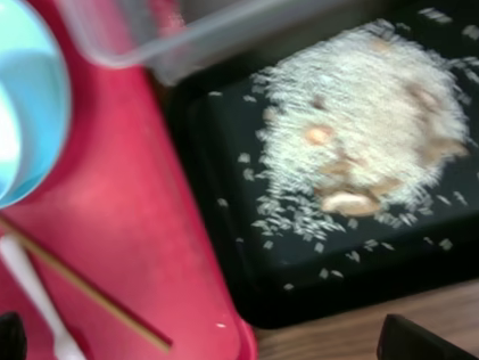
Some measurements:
In the gripper's frame, what is the left/right and up/down move toward the white fork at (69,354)?
A: left by 12 centimeters and down by 20 centimeters
B: right by 12 centimeters and down by 20 centimeters
C: right by 12 centimeters and up by 20 centimeters
D: left by 12 centimeters and up by 20 centimeters
A: left by 12 centimeters and down by 20 centimeters
Is the tool tip left of the red tray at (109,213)?
A: No
B: Yes
A: No
tcp to the red tray along the approach axis, how far
A: 21 centimeters
B: 10 centimeters
A: 21 centimeters
How far ahead along the tool axis is the white fork from the TCP?
A: 17 centimeters
B: 27 centimeters
C: 42 centimeters
A: 17 centimeters
